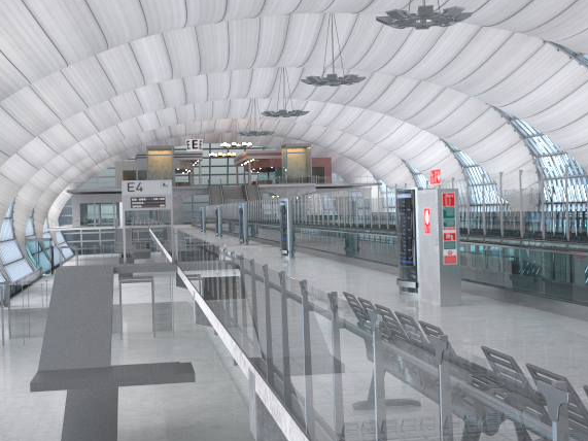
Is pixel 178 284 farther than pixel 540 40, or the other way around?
pixel 540 40

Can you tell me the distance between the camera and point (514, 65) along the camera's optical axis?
205ft

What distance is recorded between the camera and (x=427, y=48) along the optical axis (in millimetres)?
61818

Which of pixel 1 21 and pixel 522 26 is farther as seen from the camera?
pixel 522 26

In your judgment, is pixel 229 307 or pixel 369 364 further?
pixel 229 307

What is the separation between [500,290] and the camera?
1467cm

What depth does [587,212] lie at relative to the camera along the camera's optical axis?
15100mm

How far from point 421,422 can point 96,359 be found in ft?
64.0

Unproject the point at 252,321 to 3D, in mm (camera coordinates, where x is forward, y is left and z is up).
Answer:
(9162, 411, -1015)

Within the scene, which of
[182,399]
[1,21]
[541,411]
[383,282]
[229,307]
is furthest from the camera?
[1,21]

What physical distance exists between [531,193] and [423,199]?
3.48 meters

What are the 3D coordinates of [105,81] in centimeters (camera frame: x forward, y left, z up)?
(5964, 1229, 904)

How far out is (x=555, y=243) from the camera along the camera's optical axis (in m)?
15.7

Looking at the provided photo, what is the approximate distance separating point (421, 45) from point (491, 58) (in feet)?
16.3

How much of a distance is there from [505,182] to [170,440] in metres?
13.2

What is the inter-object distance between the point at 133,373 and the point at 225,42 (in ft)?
135

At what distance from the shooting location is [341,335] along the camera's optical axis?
16.8ft

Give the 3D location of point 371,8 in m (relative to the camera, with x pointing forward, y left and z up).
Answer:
(47.68, -4.05, 11.09)

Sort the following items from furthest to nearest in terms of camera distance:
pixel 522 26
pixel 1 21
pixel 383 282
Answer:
pixel 522 26 > pixel 1 21 > pixel 383 282

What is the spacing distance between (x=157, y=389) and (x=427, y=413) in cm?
3134

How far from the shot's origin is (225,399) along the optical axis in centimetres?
3191

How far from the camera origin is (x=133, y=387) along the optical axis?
3448 centimetres

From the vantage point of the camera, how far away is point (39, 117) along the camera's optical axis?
59.7 metres
